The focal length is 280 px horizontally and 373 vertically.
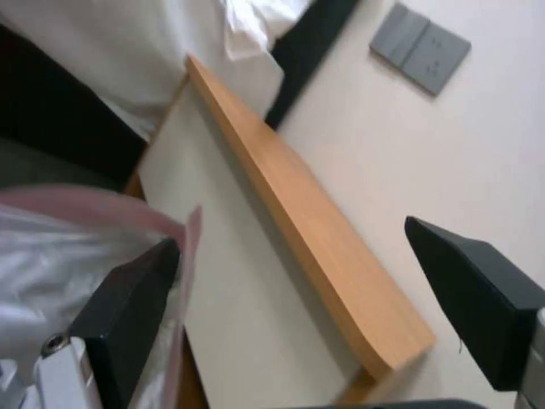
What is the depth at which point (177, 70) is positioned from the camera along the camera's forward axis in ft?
1.493

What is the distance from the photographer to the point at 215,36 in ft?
1.587

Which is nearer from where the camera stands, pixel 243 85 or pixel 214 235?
pixel 214 235

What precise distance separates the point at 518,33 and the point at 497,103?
9.1 centimetres

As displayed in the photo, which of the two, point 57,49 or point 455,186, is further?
point 455,186

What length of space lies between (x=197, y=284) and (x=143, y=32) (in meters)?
0.292

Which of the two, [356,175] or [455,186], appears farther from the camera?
[356,175]

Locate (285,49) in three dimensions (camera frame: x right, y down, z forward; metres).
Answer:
(0.030, -0.265, 0.622)

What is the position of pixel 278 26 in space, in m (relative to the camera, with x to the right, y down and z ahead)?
(0.013, -0.276, 0.565)

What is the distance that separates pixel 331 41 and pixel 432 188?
340 millimetres

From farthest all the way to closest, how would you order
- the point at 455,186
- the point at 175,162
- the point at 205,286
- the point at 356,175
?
the point at 356,175, the point at 455,186, the point at 175,162, the point at 205,286

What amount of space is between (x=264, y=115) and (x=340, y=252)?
423 mm

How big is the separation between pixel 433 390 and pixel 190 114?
19.39 inches

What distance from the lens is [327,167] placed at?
2.017 feet

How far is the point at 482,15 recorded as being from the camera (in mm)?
478

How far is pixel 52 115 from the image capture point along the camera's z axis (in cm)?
40.6

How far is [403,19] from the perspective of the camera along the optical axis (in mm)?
561

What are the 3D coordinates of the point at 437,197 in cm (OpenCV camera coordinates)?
(29.0, -1.1, 47.8)

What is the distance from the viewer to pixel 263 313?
25.7cm

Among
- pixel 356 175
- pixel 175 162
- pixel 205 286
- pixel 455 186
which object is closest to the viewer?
pixel 205 286

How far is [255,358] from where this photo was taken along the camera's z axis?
0.256 m

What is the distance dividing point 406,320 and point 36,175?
57.6cm

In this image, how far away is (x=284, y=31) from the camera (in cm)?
57.4
